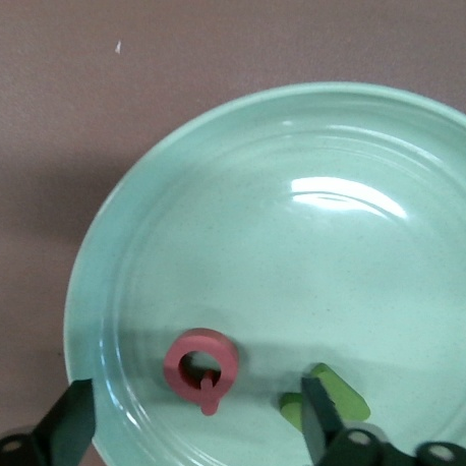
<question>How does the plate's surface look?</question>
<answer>Smooth and glossy, with faint speckles</answer>
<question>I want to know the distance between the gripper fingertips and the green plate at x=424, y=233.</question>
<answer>114 mm.</answer>
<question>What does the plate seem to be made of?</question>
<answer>Glazed ceramic, or possibly plastic</answer>
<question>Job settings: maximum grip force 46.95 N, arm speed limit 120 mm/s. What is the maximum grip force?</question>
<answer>The maximum grip force is 46.95 N.</answer>
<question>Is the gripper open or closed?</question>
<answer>Open</answer>
